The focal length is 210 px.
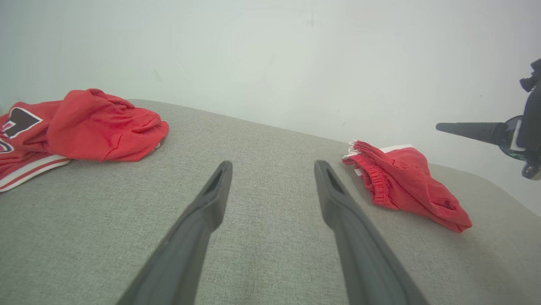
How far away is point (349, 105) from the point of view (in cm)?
62.6

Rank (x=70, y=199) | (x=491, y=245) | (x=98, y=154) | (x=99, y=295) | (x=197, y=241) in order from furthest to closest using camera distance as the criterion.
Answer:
(x=491, y=245)
(x=98, y=154)
(x=70, y=199)
(x=99, y=295)
(x=197, y=241)

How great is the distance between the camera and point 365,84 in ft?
1.956

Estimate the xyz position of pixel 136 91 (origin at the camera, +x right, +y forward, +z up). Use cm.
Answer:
(-41.1, 61.2, 21.6)

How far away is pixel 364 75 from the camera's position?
0.584m

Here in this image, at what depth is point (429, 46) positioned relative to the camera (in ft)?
1.786

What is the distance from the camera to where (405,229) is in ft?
0.912

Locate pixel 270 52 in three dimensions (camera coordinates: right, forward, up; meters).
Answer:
(-0.003, 0.558, 0.301)

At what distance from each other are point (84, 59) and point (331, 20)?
701 mm

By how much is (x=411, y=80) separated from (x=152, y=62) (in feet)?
2.452

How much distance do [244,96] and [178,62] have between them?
8.13 inches

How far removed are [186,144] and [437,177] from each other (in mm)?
529

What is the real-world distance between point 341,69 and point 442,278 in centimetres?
52.9

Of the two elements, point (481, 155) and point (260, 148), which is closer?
point (260, 148)

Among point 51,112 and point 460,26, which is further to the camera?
point 460,26

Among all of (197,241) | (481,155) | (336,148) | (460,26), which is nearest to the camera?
(197,241)

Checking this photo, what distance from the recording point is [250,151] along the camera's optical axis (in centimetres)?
35.0

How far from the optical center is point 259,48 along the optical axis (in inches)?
21.83

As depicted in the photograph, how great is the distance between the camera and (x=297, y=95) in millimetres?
614

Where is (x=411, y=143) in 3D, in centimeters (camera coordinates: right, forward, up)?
(47.5, 68.4, 6.4)

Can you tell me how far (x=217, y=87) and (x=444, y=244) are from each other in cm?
61.6

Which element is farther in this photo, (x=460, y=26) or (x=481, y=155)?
(x=481, y=155)

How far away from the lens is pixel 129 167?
0.262 metres
